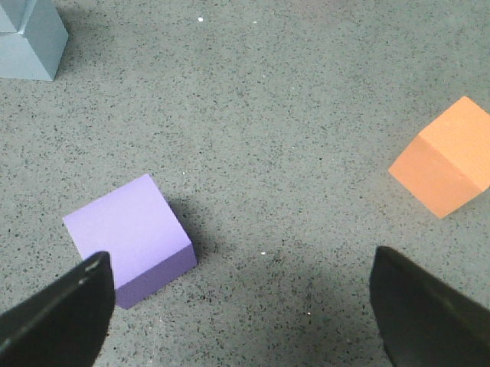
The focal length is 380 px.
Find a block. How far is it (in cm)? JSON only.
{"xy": [130, 223], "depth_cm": 24.4}
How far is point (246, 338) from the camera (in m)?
0.272
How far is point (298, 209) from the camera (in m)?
0.317
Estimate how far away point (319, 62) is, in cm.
39.0
